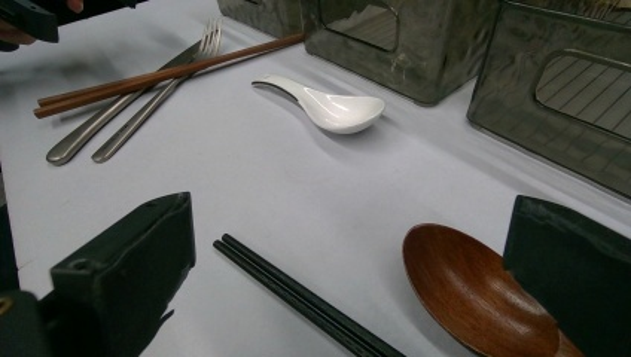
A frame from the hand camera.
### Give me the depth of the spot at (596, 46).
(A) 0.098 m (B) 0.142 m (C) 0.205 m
(B) 0.142 m

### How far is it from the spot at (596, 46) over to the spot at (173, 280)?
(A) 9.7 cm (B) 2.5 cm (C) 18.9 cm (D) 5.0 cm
(C) 18.9 cm

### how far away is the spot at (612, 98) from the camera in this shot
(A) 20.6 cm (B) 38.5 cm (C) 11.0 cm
(A) 20.6 cm

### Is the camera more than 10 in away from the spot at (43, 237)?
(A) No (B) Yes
(A) No

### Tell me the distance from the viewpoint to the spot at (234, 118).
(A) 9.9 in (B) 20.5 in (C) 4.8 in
(A) 9.9 in

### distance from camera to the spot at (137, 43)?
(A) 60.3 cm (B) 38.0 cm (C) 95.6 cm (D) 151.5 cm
(B) 38.0 cm

